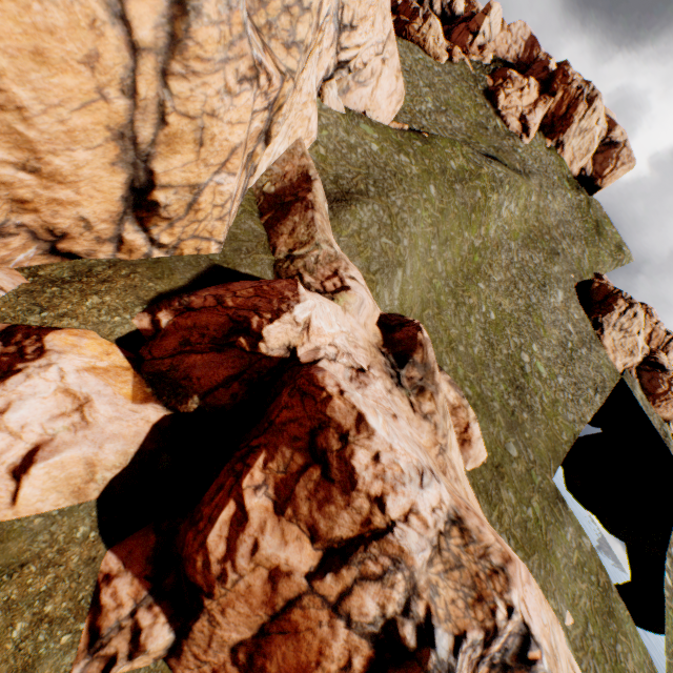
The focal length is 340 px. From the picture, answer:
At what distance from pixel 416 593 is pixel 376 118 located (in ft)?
125

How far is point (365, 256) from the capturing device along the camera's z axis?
23547 millimetres

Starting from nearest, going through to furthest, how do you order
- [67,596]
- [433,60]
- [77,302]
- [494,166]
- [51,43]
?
[51,43]
[67,596]
[77,302]
[494,166]
[433,60]

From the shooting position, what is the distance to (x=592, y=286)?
5803 centimetres

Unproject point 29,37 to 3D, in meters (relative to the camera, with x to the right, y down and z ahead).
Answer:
(-6.45, -6.30, 7.09)

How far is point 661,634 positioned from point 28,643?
4235 cm

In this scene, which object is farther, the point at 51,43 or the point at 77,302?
the point at 77,302

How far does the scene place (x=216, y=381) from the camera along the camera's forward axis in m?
12.1

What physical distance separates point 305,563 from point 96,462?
691 centimetres

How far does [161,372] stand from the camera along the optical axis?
12352mm

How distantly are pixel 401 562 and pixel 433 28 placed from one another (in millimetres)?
82236

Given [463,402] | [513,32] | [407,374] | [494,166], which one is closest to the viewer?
[407,374]

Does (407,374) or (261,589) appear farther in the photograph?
(407,374)

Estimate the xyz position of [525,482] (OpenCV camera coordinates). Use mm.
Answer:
(14295, 11030, 25484)

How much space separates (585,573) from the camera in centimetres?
2427

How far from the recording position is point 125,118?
9531 millimetres

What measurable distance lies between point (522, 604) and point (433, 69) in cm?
6956

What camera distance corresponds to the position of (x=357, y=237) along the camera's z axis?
23500 millimetres

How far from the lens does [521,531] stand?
22281 mm

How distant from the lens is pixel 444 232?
108 ft

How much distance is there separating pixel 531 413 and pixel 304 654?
29681mm

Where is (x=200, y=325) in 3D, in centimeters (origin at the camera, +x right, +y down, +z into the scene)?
(-555, -45, 1373)

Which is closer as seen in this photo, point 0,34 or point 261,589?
point 0,34
